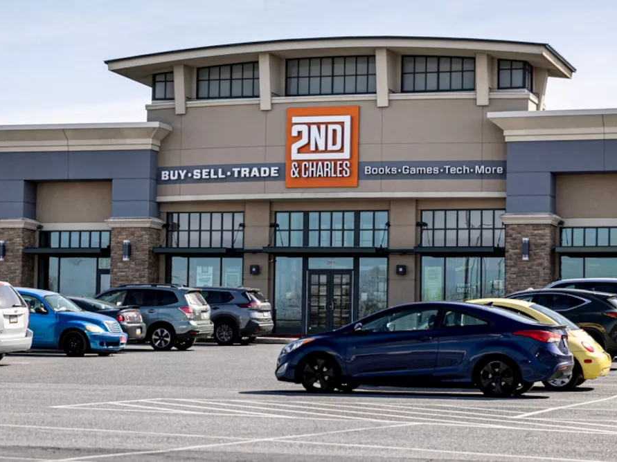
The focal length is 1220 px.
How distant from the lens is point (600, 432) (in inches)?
501

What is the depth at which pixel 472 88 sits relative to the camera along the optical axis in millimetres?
41129

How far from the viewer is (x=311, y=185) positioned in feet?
137

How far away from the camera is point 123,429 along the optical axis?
502 inches

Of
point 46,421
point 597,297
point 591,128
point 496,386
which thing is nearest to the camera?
point 46,421

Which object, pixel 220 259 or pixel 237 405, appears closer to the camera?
pixel 237 405

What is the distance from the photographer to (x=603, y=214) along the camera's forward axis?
3934 centimetres

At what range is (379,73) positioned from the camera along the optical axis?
135 ft

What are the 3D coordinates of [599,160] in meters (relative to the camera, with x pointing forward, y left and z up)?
(38.88, -9.28, 2.27)

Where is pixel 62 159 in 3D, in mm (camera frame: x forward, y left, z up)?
(44285, 8871, 2587)

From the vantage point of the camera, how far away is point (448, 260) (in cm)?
4127

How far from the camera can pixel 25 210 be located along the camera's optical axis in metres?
44.6

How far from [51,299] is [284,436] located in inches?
645

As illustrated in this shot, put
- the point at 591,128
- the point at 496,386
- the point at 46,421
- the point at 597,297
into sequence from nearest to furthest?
the point at 46,421
the point at 496,386
the point at 597,297
the point at 591,128

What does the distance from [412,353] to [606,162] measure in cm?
2286

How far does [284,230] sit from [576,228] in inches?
399

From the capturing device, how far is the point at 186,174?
43.3 m

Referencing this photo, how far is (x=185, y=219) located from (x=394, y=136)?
831 cm

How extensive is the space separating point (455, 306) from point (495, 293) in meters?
22.9

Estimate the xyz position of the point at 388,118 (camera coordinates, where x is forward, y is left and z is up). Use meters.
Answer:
(41.21, -2.71, 3.80)

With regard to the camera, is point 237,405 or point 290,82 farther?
point 290,82

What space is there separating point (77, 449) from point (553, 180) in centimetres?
3063

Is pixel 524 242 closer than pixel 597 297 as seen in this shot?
No
